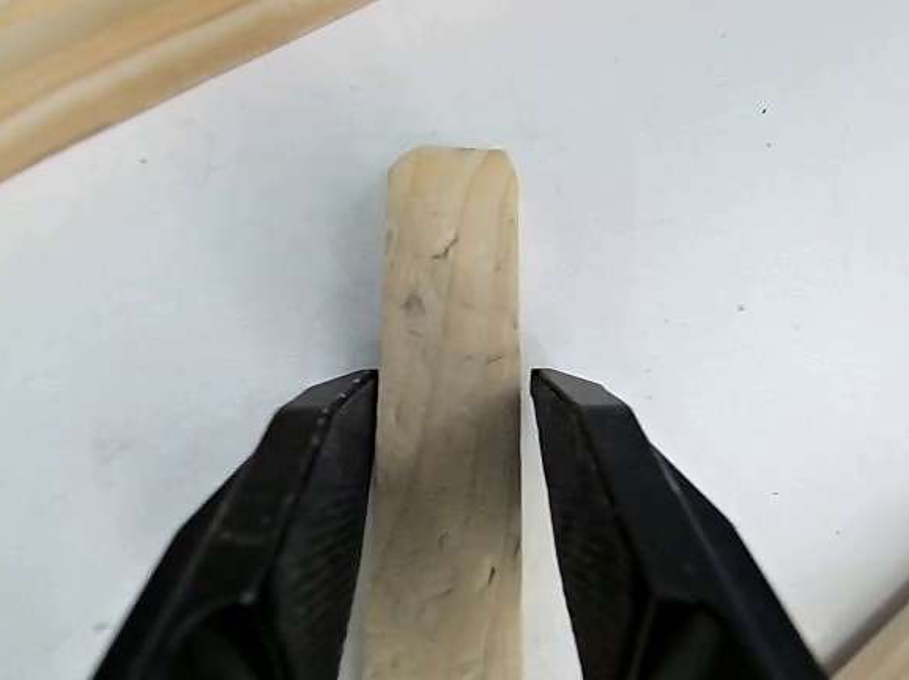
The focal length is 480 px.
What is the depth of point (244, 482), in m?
0.06
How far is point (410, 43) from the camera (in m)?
0.12
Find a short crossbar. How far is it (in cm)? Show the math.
Position in the image: (451, 243)
Edge pixels: (375, 439), (519, 437)
Size in pixels = sqrt((519 - 375)^2 + (439 - 437)^2) = 144 px
Real size: about 2.6 cm
Distance from the camera = focal length * real size / size in pixels = 480 * 2.6 / 144 = 8.7 cm
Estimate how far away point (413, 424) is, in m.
0.09
